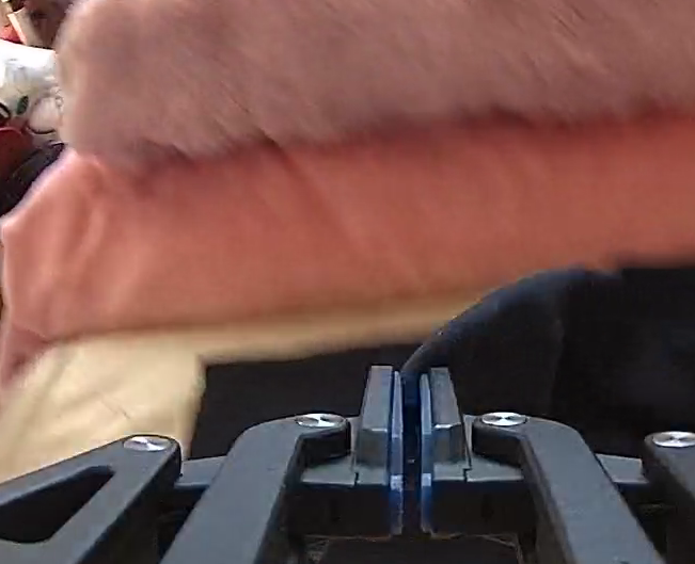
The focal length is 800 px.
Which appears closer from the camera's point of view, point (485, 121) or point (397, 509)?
point (397, 509)

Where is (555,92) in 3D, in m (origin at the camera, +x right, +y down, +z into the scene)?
(0.102, -0.093, 0.372)

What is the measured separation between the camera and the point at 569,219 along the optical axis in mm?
372

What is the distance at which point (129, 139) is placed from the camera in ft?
1.483

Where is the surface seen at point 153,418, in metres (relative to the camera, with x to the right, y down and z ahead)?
(-0.095, 0.068, 0.377)

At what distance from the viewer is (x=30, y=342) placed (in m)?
0.474

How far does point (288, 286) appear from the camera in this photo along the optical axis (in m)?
0.414

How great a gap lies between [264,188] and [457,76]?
12.6cm

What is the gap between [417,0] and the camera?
0.369m

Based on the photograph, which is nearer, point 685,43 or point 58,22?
point 685,43

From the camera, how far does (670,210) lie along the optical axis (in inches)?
14.02

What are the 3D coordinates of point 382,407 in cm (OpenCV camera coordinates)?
(0.5, 1.9, 12.1)

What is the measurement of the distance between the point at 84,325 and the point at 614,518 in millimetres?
422

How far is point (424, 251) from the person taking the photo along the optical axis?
15.47 inches

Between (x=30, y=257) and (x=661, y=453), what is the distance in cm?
46.8

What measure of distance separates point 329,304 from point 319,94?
10.8 centimetres

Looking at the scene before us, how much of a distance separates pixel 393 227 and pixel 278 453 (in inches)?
12.21

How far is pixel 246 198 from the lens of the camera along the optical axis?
439 mm

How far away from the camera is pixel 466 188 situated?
15.56 inches

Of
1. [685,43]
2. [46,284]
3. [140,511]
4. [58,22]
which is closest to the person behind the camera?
[140,511]

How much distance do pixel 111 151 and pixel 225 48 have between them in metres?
0.109

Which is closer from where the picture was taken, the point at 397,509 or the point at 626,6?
the point at 397,509

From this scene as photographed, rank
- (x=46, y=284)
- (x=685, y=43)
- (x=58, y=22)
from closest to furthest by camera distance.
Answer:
(x=685, y=43)
(x=46, y=284)
(x=58, y=22)
